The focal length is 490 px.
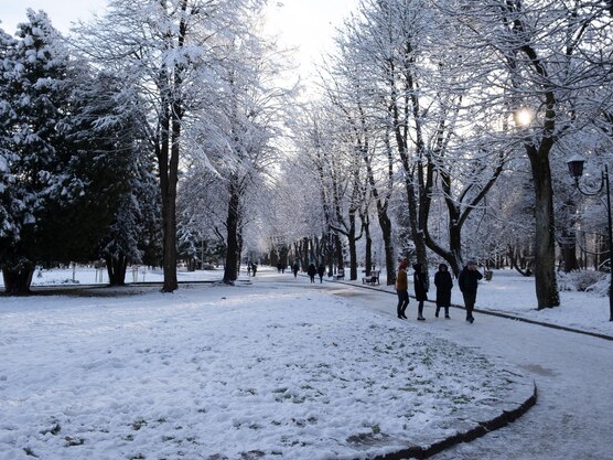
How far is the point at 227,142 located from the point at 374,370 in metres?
14.0

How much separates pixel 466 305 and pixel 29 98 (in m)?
17.6

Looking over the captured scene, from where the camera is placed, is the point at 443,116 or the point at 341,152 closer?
the point at 443,116

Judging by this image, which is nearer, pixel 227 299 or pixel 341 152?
pixel 227 299

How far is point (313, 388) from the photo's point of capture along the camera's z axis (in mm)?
6015

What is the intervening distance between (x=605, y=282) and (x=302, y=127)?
19.0 meters

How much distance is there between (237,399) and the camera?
5468 mm

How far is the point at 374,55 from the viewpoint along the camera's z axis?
23160 mm

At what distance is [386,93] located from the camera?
76.6 ft

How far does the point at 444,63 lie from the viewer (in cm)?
1432

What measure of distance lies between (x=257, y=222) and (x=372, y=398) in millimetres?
30861

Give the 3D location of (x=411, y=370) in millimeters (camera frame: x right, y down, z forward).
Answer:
(1570, 2087, 7263)

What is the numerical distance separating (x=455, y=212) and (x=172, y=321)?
18.1 m

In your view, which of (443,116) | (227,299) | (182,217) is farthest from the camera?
(182,217)

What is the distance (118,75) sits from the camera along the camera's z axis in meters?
19.1

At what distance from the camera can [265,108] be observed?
2743 centimetres

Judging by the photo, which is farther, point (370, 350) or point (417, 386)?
point (370, 350)

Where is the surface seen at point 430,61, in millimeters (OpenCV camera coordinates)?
(4343, -5905, 17055)

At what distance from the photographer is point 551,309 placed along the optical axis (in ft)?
51.3

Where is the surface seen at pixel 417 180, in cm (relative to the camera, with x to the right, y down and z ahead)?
(586, -262, 2578)

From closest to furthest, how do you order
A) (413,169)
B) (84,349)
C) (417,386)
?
(417,386), (84,349), (413,169)

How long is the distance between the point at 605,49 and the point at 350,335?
8.99m

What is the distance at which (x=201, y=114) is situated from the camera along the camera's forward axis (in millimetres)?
20228
